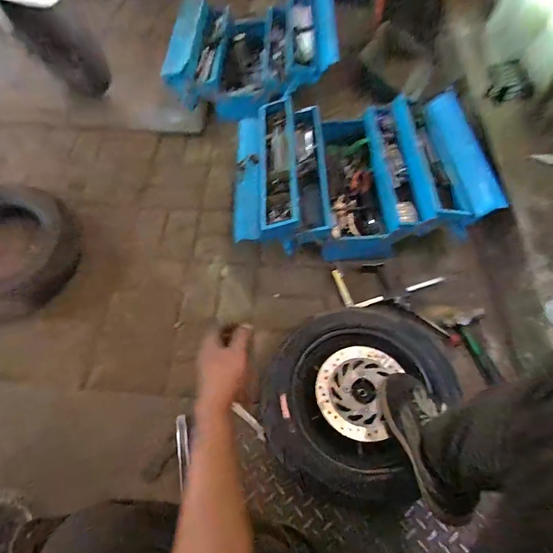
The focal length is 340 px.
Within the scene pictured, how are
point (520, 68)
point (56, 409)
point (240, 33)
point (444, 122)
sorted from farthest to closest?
point (240, 33)
point (520, 68)
point (444, 122)
point (56, 409)

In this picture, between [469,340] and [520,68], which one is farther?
[520,68]

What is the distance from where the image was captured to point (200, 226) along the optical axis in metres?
1.090

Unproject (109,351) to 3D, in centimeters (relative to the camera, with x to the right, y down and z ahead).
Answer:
(-46.4, 21.1, 92.3)

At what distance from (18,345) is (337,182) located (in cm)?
103.2

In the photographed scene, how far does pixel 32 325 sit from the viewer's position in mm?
905

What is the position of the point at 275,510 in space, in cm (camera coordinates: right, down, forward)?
(-0.3, 52.2, 71.2)

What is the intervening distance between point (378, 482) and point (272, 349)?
0.374 meters

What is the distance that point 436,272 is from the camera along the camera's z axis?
1101 mm

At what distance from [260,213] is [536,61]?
1.071m

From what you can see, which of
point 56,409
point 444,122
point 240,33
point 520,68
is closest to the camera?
point 56,409

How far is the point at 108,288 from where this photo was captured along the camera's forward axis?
952mm

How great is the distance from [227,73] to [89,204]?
0.783 m

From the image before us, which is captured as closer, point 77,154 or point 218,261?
point 218,261

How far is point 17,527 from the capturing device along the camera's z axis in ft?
2.215

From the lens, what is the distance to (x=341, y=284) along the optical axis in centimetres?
95.7

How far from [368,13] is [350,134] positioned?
21.31 inches

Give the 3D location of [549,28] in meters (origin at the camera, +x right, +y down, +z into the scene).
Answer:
(0.873, -0.784, 1.163)

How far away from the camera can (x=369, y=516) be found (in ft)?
2.242

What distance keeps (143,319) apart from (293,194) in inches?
21.15

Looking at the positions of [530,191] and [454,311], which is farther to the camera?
[530,191]

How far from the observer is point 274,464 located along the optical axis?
2.473 ft

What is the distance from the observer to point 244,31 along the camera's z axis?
4.893ft
